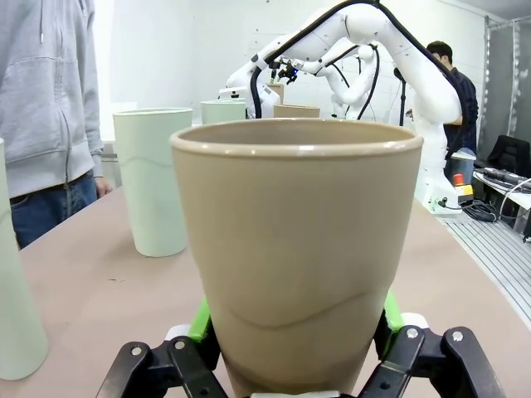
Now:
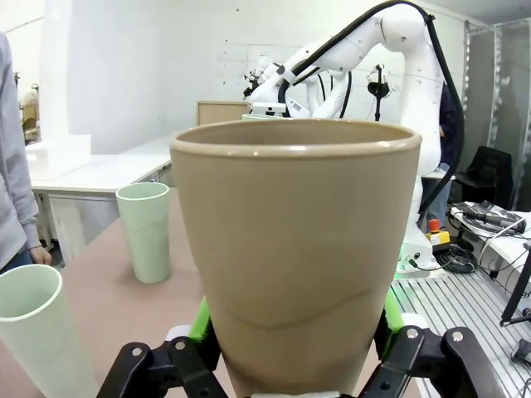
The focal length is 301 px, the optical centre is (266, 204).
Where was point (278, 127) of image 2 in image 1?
moved
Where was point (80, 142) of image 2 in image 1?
[126, 108]
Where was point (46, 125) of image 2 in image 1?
hidden
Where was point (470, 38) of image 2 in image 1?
[490, 33]
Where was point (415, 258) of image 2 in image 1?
[443, 201]
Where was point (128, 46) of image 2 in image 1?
[165, 30]
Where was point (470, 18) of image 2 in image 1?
[490, 14]
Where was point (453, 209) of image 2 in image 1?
[474, 172]
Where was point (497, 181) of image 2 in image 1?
[516, 167]
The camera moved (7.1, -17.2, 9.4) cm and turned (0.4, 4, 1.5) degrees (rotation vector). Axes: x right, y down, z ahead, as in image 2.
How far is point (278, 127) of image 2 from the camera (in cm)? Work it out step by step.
In image 1: it moved, so can't triangulate
Depth by eye ≈ 12.3 cm
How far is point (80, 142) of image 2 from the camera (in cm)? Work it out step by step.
In image 1: (126, 108)
Lens distortion: too large to triangulate
Depth by eye ≈ 127.6 cm
